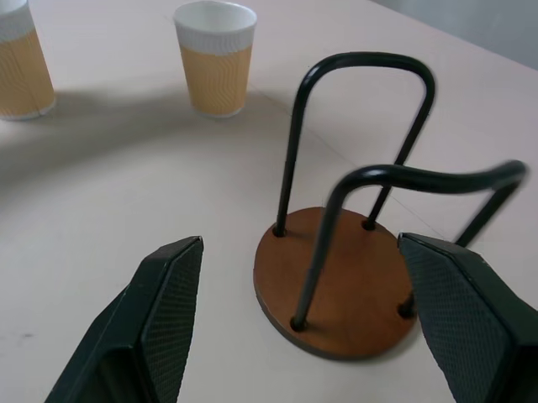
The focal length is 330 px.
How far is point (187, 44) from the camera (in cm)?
27.8
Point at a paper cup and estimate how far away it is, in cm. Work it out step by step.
Pixel: (224, 20)
Edges: (182, 54), (249, 63)
Span in the image = √((249 − 182)² + (63 − 54)²) = 68 px
Actual span ≈ 6.0 cm
Distance from the camera = focal length × actual span / span in the image = 330 × 6.0 / 68 = 29.1 cm
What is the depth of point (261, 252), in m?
0.21
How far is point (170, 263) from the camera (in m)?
0.08
